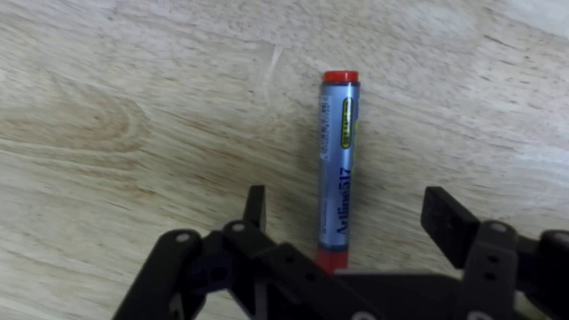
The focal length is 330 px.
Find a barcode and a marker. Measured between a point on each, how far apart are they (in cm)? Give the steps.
Barcode: pixel (325, 109), depth: about 16.2 cm
Marker: pixel (340, 85), depth: about 15.6 cm
Gap across the image: about 1.3 cm
Depth gap = 16.2 - 15.6 = 0.6 cm
Distance = sqrt(gap across the image^2 + depth gap^2) = sqrt(1.3^2 + 0.6^2) = 1.4 cm
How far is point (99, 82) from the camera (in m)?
0.171
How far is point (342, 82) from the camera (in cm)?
15.6
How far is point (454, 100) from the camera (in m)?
0.174
